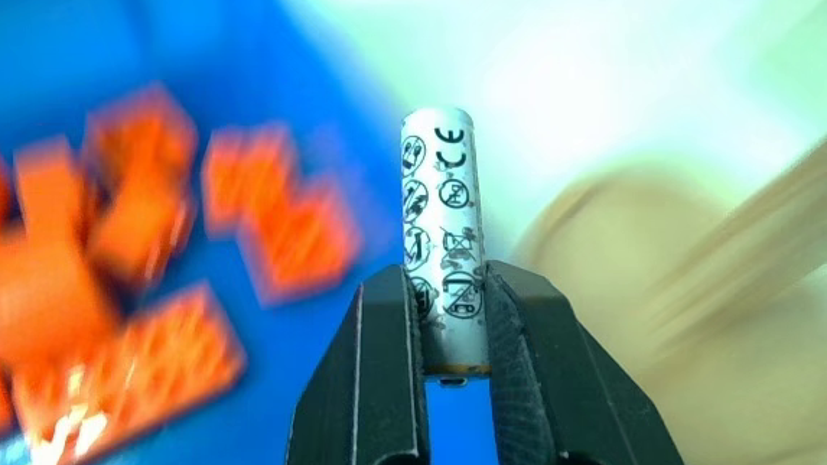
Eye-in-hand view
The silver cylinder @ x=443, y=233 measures 1.4 centimetres across.
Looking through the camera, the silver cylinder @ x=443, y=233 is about 9.9 centimetres away.
